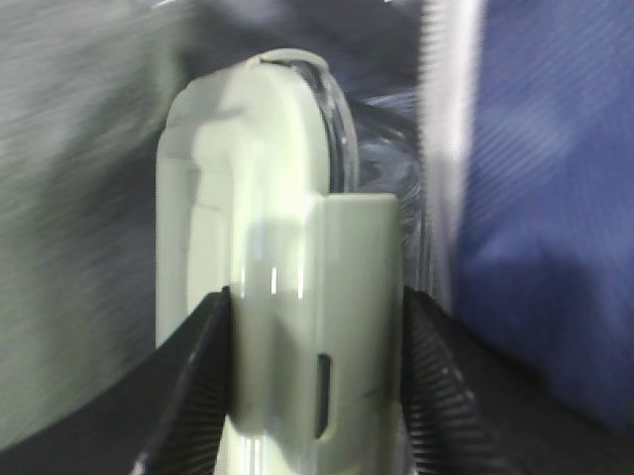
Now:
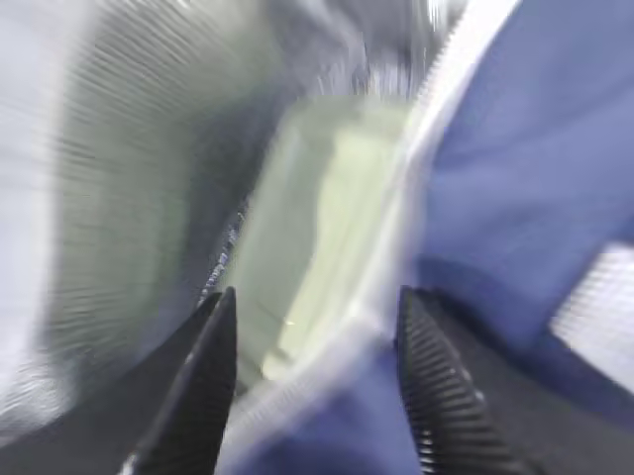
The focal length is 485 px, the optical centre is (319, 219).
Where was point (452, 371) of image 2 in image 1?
on the gripper
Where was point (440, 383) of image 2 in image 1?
on the gripper
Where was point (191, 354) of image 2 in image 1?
on the gripper
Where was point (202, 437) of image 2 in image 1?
on the gripper
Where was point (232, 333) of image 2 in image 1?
on the gripper
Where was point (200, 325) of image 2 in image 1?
on the gripper
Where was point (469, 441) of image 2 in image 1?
on the gripper
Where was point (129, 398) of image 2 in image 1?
on the gripper
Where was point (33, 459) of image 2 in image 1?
on the gripper
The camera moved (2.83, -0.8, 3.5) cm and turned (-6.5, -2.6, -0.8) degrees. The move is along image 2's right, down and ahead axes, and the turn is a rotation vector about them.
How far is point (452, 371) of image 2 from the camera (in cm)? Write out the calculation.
Same point in image 1: it moves with the camera, so can't triangulate
Estimated depth ≈ 8.3 cm
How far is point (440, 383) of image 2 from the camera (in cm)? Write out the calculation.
Same point in image 1: it moves with the camera, so can't triangulate
Estimated depth ≈ 8.7 cm
